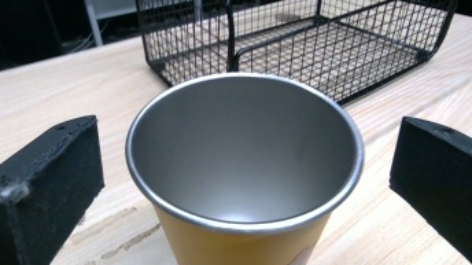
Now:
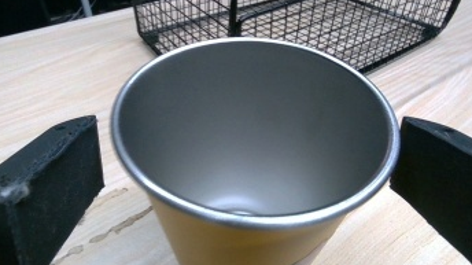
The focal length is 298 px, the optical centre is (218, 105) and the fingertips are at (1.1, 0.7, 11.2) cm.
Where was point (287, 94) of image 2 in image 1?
[277, 122]
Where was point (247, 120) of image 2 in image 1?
[244, 145]
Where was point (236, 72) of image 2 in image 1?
[232, 103]
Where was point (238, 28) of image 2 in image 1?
[236, 60]
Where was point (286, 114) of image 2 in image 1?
[276, 140]
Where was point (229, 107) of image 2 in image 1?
[227, 134]
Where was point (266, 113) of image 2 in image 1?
[260, 139]
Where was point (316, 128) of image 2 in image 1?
[300, 151]
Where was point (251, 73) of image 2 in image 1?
[245, 104]
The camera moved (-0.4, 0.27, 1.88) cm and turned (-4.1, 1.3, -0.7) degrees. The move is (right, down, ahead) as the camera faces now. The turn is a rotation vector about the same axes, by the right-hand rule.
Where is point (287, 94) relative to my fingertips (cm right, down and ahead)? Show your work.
In image 1: (277, 122)
Lens distortion: small
Corrected for the turn = (277, 122) rotated by (4.1, -1.3, 0.7) degrees = (270, 101)
Parallax in x = 270 - 287 = -17 px
Pixels from centre = 270 - 218 = 52 px
Depth = (focal length · move right - pixels from centre · move ahead) / parallax = (298 · (-0.4) - 52 · 1.88) / (-17) = (-119.2 - 97.76) / (-17) = -216.96 / (-17) = 12.8 cm
Right of the camera = (x - centre x) · depth / focal length = (287 - 218) · 12.8 / 298 = 3.0 cm
Down from the camera = (y - centre y) · depth / focal length = (94 - 105) · 12.8 / 298 = -0.5 cm
From the fingertips = (right, down, depth) - fingertips = (3.0, -0.5, 12.8) - (1.1, 0.7, 11.2) = (1.9, -1.2, 1.6) cm
Between the fingers? no
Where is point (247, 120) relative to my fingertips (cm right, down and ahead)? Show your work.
In image 1: (244, 145)
Lens distortion: small, but the shift is too small to rely on once the turn is undone
Depth ≈ 14.1 cm
Right of the camera = (x - centre x) · depth / focal length = (247 - 218) · 14.1 / 298 = 1.4 cm
Down from the camera = (y - centre y) · depth / focal length = (120 - 105) · 14.1 / 298 = 0.7 cm
From the fingertips = (right, down, depth) - fingertips = (1.4, 0.7, 14.1) - (1.1, 0.7, 11.2) = (0.3, 0.0, 2.9) cm
Between the fingers? no
